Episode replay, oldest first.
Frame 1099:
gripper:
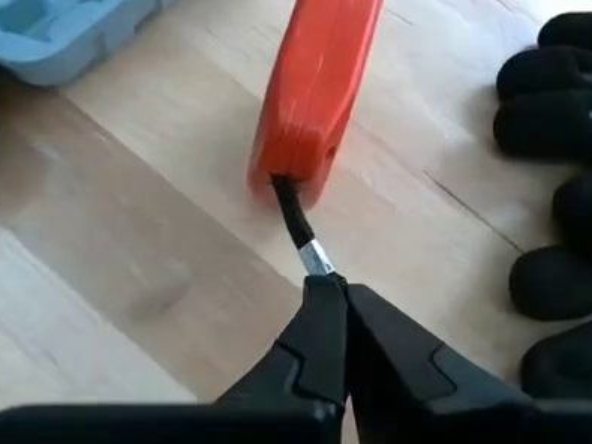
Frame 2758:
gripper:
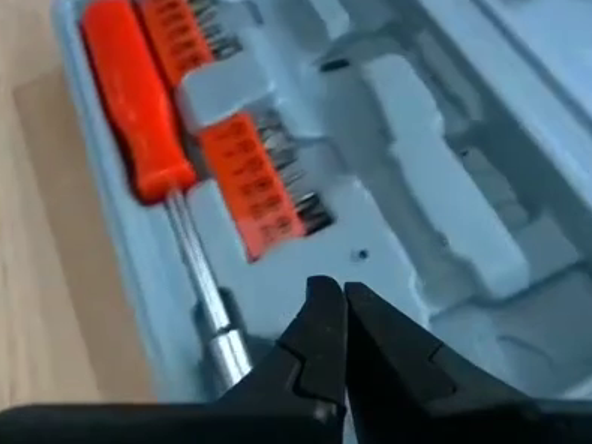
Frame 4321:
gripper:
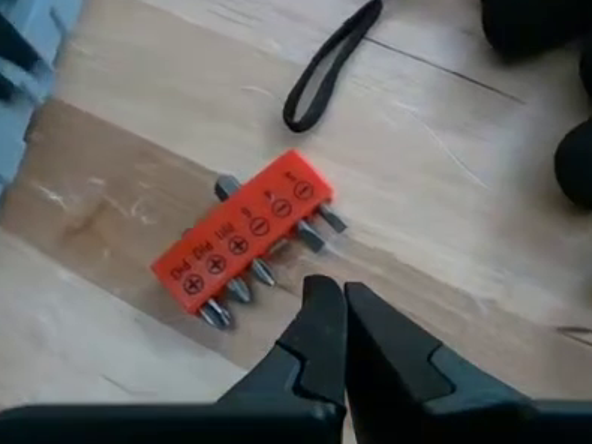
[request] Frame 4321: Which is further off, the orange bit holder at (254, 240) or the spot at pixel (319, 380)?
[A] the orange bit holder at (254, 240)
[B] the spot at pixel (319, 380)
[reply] [A] the orange bit holder at (254, 240)
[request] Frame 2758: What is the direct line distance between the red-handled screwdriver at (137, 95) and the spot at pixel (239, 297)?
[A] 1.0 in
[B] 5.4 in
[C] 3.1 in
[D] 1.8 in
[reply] [C] 3.1 in
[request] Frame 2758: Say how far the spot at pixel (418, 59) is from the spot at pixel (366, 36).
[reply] 1.0 in
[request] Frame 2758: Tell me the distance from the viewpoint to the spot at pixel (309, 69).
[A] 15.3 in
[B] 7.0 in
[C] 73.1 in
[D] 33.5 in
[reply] [B] 7.0 in
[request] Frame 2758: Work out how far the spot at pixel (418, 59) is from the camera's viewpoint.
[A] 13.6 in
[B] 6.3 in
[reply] [B] 6.3 in
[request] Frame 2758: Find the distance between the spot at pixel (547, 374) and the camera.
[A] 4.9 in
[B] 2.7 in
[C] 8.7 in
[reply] [A] 4.9 in
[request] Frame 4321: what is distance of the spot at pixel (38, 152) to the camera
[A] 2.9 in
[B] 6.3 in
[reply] [B] 6.3 in
